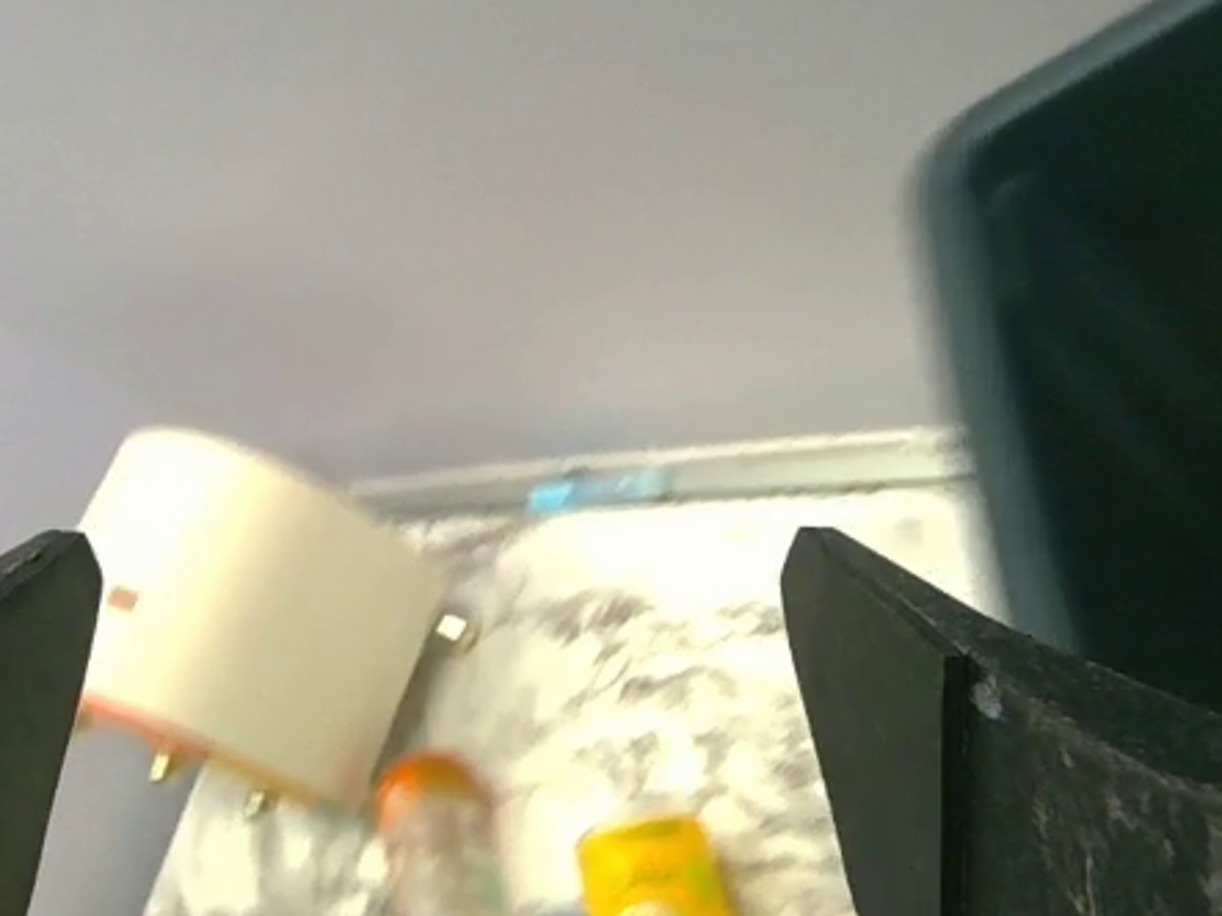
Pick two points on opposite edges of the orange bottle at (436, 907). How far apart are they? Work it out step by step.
Real size ~ 5.9 cm
Opposite edges: (396, 915), (502, 895)
Size in the image = sqrt((502 - 396)**2 + (915 - 895)**2) = 108 px
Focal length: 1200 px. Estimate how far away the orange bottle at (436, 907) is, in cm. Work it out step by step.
Distance = focal length * real size / size in the image = 1200 * 5.9 / 108 = 65.6 cm
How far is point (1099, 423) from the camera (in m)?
0.268
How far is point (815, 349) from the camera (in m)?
0.637
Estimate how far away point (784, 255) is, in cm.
56.8
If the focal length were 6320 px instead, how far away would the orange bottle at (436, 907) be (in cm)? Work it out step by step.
Distance = focal length * real size / size in the image = 6320 * 5.9 / 108 = 345.3 cm
